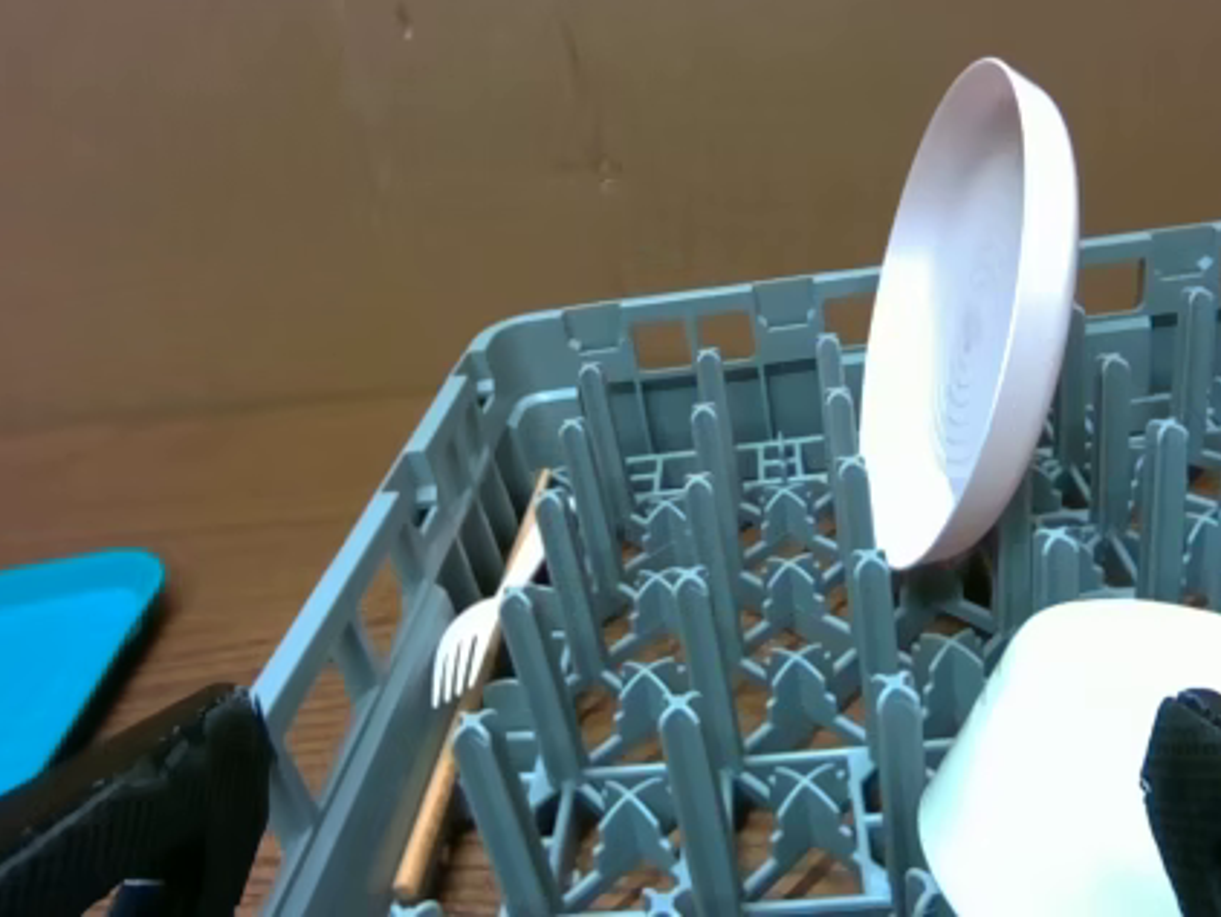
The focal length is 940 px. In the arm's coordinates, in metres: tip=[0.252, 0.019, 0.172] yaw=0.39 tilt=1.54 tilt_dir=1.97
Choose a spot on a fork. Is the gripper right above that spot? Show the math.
Fork: at (467, 643)
Going straight down, the gripper lands: below the image
Gap right in the image ~ -0.104 m
Gap up in the image ~ 0.178 m
Image right, in the arm's axes = (cos(yaw), sin(yaw)) = (cos(0.39), sin(0.39)) = (0.925, 0.380)
Image up, in the arm's axes = (-sin(yaw), cos(yaw)) = (-0.380, 0.925)
Move = gap right * image right + gap up * image up = -0.104 * (0.925, 0.380) + 0.178 * (-0.380, 0.925) = (-0.164, 0.125) m
New position = tip + move = (0.252, 0.019) + (-0.164, 0.125) = (0.088, 0.144) m
Distance to move = sqrt((-0.164)**2 + 0.125**2) = 0.206 m
Lined up (within 0.02 m)? 0.206 >= 0.02, so no
